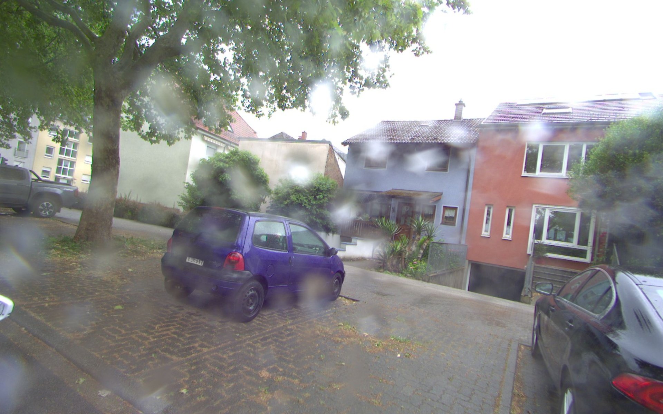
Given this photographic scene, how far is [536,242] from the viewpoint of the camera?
46.9ft

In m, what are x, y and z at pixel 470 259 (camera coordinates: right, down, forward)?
(6.39, 1.94, 15.84)

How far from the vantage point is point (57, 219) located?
547 inches

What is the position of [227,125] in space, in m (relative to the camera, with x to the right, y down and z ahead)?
(-4.19, -3.46, 13.52)

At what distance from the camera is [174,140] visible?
13.8 meters

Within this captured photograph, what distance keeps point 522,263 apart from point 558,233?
1830mm

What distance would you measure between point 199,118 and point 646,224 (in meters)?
14.2

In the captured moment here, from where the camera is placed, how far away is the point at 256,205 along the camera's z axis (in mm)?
18525

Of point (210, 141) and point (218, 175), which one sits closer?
point (218, 175)

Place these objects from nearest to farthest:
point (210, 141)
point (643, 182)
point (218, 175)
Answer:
point (643, 182) → point (218, 175) → point (210, 141)

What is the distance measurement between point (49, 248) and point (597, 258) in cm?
1750

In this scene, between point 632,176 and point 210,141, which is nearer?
point 632,176

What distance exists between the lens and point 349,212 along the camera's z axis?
789 inches

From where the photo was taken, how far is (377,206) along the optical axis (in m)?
20.3

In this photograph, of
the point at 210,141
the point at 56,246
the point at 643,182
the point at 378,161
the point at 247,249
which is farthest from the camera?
the point at 210,141

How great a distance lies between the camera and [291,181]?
18.8 metres

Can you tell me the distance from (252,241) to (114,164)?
549cm

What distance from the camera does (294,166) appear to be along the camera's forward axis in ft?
72.5

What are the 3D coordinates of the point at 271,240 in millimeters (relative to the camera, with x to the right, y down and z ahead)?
(-944, 359, 5223)

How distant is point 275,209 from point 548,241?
1288 centimetres

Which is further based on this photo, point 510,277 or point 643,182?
point 510,277

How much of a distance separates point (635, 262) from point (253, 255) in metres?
12.2

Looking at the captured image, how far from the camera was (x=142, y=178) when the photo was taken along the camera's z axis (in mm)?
27872
